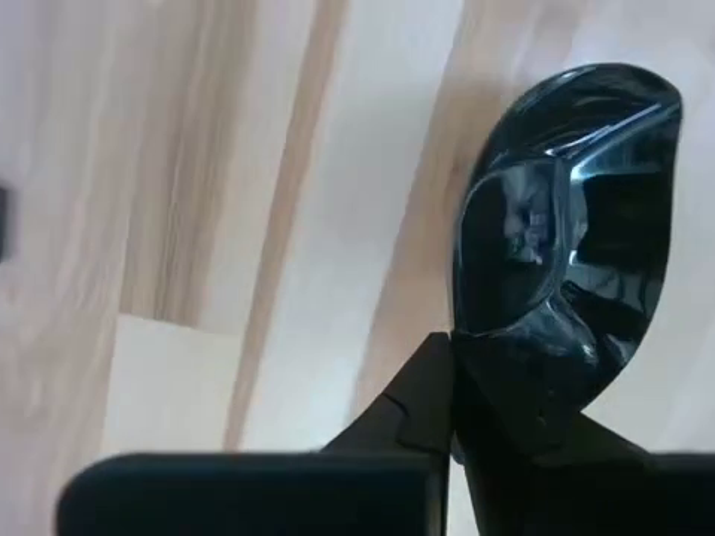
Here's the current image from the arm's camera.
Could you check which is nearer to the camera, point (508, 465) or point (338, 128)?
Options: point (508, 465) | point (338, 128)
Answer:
point (508, 465)
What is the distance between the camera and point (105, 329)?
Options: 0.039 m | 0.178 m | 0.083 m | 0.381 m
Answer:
0.178 m
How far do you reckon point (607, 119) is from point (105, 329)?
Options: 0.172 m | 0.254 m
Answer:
0.172 m
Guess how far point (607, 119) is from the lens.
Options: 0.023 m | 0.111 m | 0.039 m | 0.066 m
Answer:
0.111 m
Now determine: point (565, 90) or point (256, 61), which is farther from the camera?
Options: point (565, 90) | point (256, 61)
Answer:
point (256, 61)
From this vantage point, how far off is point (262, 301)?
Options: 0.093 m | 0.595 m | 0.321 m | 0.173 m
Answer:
0.173 m
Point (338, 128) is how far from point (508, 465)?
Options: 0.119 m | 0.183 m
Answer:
0.119 m
